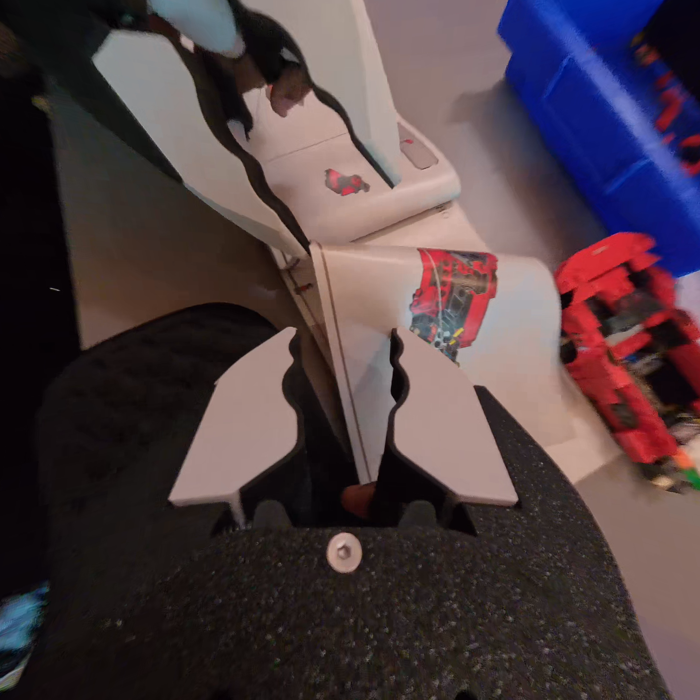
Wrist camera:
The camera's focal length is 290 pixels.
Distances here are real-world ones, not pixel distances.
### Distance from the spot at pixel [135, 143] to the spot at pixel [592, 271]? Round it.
About 22 cm

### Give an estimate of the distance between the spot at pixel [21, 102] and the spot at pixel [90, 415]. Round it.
About 21 cm

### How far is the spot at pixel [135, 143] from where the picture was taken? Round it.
About 11 cm

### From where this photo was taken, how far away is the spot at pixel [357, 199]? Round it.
About 18 cm

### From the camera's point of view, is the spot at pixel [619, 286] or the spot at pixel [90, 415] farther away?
The spot at pixel [619, 286]

